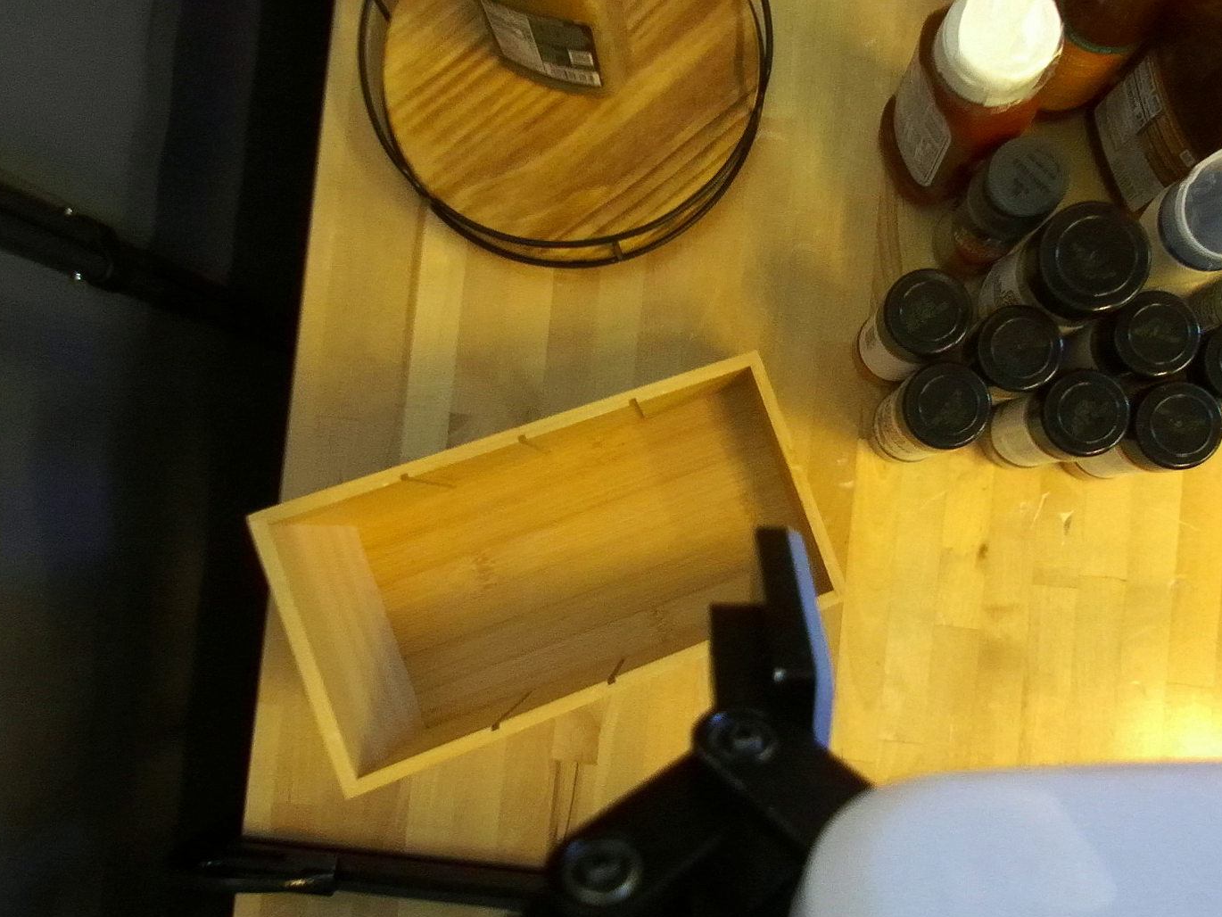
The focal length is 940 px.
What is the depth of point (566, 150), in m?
0.563
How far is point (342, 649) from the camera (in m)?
0.489
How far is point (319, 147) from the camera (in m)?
0.594
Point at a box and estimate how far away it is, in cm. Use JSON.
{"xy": [502, 573], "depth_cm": 57.2}
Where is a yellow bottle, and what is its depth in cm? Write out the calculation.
Location: (549, 47)
Opposite edges: (497, 46), (628, 46)
Span in pixels = 628 - 497 = 131 px
Real span: about 7.4 cm
Depth = focal length * real span / span in pixels = 940 * 7.4 / 131 = 53.1 cm
